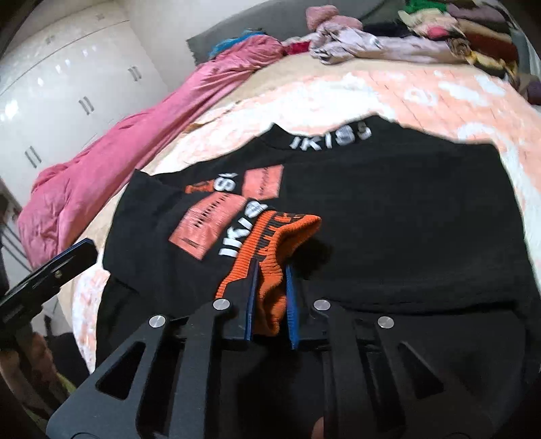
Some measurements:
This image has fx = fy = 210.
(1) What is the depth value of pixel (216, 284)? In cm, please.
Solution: Around 13.4 cm.
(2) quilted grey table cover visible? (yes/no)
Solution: No.
